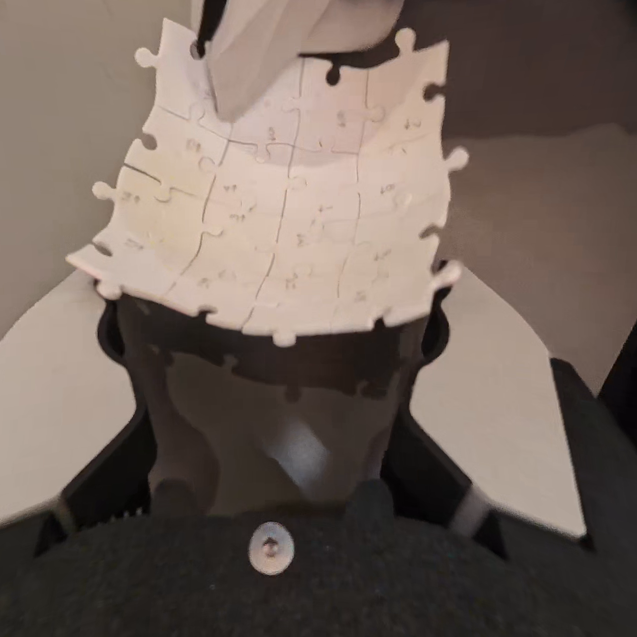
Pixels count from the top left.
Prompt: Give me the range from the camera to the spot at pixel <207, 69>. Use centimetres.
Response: 12.3 centimetres

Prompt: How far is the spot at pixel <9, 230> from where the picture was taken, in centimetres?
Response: 12.4 centimetres

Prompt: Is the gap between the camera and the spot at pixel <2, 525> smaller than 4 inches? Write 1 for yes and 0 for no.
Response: 1

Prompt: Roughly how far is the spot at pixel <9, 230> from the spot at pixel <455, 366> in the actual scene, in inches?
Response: 5.9 inches

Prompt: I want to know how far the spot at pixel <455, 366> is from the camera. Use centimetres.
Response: 8.6 centimetres

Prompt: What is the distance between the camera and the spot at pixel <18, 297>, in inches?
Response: 4.9 inches

